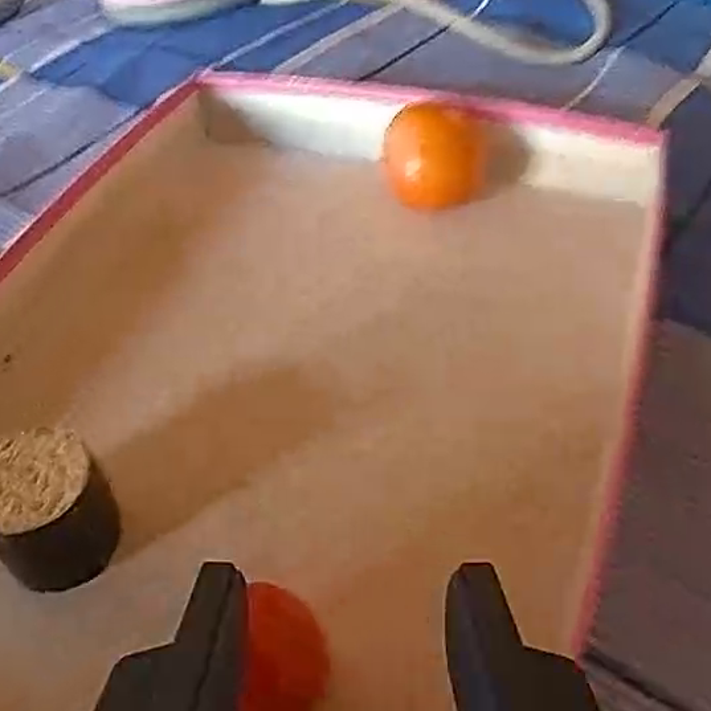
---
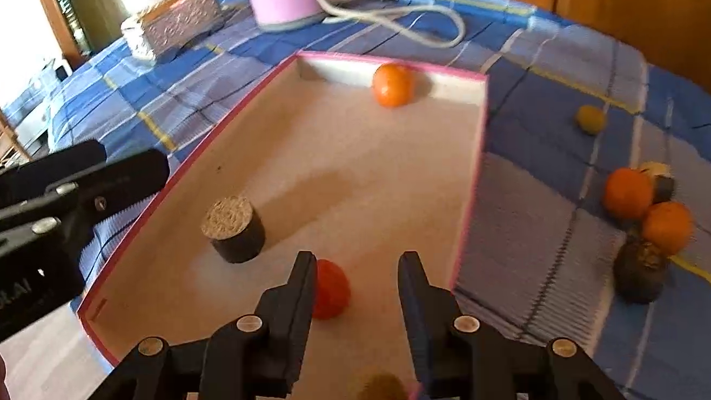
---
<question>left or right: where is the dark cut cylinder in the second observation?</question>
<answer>left</answer>
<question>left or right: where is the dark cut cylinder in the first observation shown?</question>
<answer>left</answer>
